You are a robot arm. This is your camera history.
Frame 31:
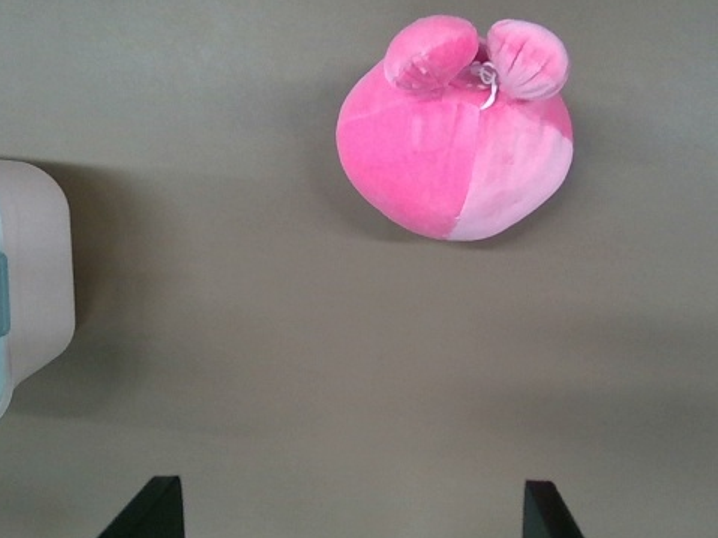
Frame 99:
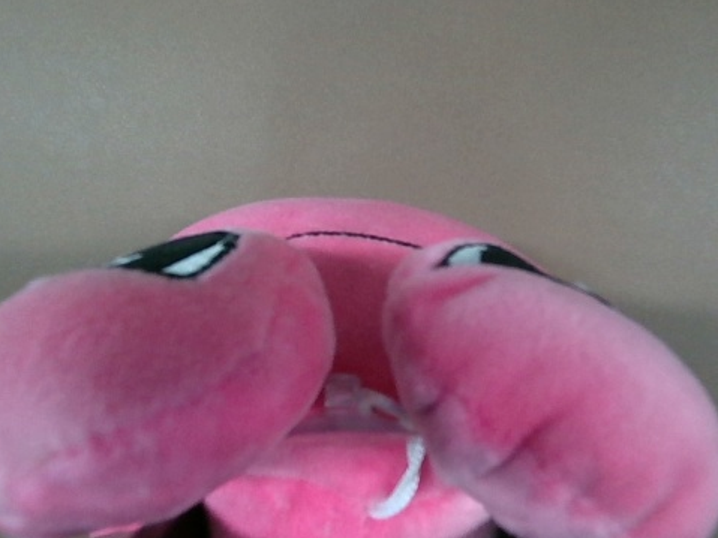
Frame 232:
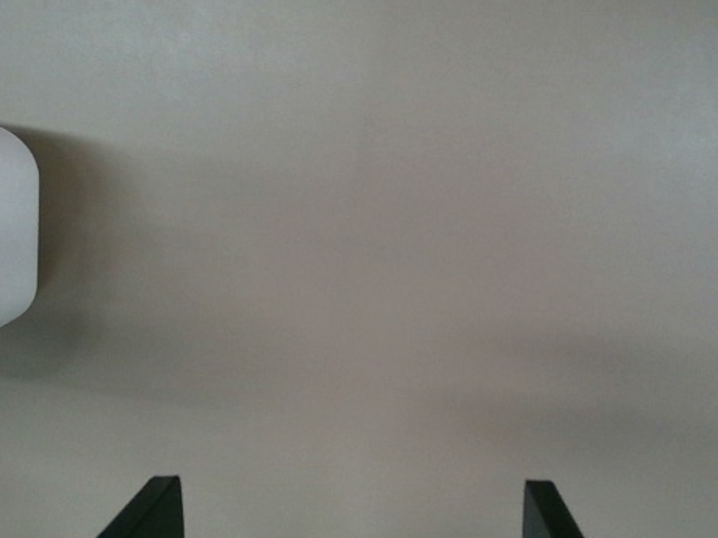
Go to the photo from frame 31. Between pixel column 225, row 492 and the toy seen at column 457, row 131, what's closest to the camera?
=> toy seen at column 457, row 131
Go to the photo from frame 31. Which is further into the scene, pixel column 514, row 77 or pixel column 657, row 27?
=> pixel column 657, row 27
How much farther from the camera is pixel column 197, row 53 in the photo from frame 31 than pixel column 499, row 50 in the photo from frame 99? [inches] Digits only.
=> 11.8
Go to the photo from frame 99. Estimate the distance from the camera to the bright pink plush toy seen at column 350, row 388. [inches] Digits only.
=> 5.0
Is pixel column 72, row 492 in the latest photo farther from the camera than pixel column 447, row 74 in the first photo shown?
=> yes
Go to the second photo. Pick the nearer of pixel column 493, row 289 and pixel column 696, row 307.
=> pixel column 493, row 289
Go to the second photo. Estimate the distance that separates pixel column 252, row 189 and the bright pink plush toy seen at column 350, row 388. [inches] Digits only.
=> 5.8
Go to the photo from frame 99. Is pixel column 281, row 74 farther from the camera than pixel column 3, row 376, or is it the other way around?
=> pixel column 281, row 74
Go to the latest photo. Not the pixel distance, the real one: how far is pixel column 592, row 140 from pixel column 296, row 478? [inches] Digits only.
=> 18.7
